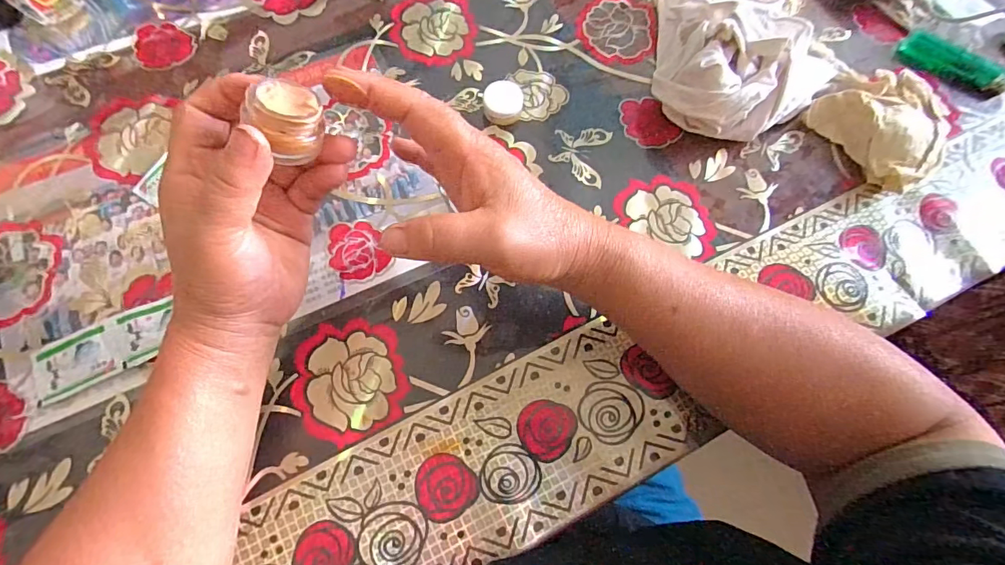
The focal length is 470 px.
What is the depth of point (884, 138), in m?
0.357
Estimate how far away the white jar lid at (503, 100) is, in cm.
36.8
